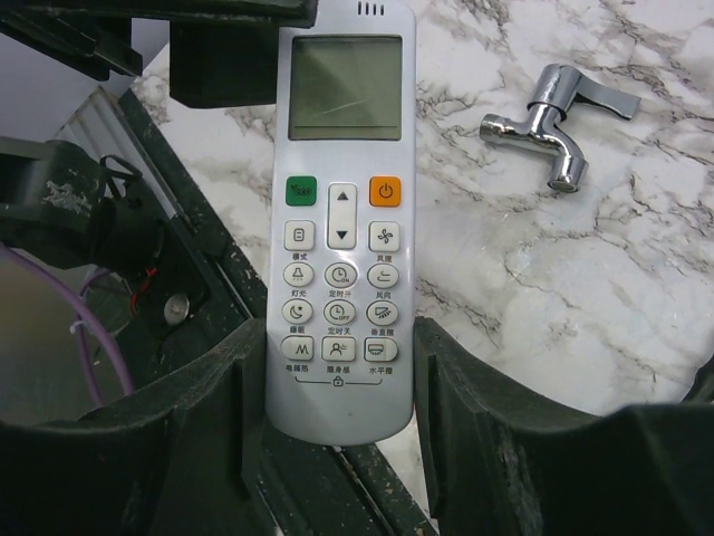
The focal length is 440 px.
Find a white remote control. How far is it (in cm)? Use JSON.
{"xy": [340, 285], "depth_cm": 13.2}
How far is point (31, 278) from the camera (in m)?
0.521
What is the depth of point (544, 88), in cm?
29.5
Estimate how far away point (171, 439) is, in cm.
6.4
